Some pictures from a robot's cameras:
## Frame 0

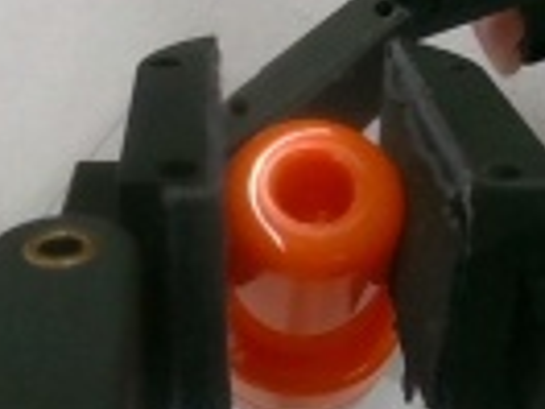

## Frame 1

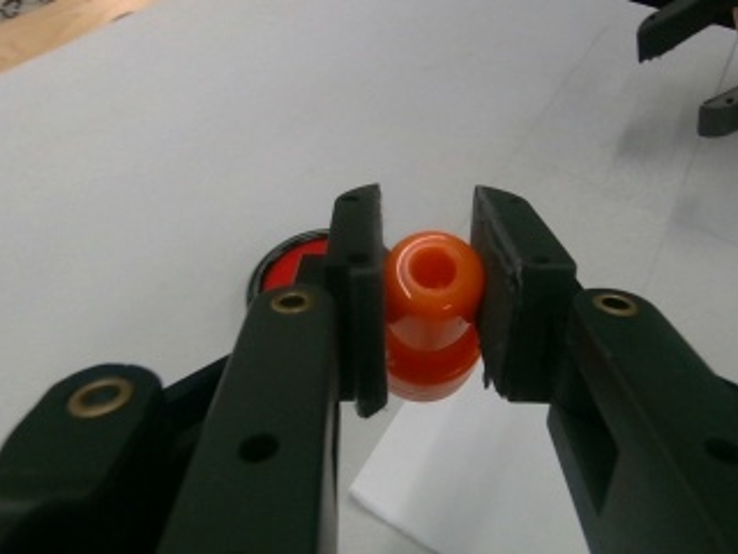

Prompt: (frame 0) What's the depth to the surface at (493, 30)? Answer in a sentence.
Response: The distance between the lens and the surface at (493, 30) is 17.2 cm.

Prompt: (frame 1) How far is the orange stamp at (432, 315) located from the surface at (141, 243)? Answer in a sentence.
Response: The distance of the orange stamp at (432, 315) from the surface at (141, 243) is about 18.5 cm.

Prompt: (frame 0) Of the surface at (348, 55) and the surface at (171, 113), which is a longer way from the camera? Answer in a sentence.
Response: Measured from the camera, the farther of the surface at (348, 55) and the surface at (171, 113) is the surface at (348, 55).

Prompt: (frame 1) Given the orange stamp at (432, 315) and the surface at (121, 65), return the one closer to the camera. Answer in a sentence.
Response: In the comparison between the orange stamp at (432, 315) and the surface at (121, 65), the closer to the camera is the orange stamp at (432, 315).

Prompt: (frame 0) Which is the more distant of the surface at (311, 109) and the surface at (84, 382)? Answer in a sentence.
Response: Out of the surface at (311, 109) and the surface at (84, 382), the one further from the camera is the surface at (311, 109).

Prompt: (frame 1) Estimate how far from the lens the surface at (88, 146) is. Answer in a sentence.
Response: In camera coordinates, the surface at (88, 146) has a depth of 28.0 cm.

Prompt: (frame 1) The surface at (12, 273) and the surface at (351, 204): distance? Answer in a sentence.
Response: The distance of the surface at (12, 273) from the surface at (351, 204) is about 19.6 cm.

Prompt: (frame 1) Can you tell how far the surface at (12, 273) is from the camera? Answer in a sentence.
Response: The surface at (12, 273) appears at a camera distance of 22.5 cm.

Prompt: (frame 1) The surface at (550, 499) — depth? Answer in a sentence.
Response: The surface at (550, 499) sits 17.1 cm from the camera.

